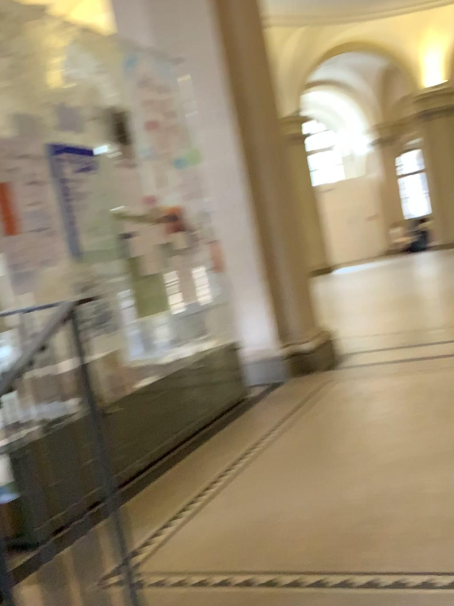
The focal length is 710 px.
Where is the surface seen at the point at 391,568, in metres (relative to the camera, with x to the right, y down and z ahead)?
(0.50, 0.81, 2.11)

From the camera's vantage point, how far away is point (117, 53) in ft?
13.8

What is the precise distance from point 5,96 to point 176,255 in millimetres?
1642

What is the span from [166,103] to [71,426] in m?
2.42

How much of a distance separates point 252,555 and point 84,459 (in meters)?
1.16

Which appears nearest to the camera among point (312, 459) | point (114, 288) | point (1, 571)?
point (1, 571)

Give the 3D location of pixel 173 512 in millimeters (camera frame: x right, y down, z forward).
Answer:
(-228, 889, 2992)

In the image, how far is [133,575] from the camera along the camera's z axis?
7.17 ft

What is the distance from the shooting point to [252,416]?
4.44 m

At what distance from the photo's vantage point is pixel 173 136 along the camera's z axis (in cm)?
478

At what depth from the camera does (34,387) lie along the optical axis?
3.39 metres

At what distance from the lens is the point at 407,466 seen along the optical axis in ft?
9.78

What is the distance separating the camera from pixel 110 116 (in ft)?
13.2

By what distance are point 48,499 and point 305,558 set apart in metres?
1.25

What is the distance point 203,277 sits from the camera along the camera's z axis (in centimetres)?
494

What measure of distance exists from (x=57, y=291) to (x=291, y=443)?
1.43m

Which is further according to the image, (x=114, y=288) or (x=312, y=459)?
(x=114, y=288)

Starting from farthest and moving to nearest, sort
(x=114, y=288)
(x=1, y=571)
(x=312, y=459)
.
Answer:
(x=114, y=288), (x=312, y=459), (x=1, y=571)

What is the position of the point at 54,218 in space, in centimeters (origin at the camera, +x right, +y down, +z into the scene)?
(-82, -40, 342)

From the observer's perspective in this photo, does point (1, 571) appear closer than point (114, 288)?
Yes

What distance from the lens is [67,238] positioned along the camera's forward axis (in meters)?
3.50

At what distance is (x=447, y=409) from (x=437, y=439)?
484 millimetres
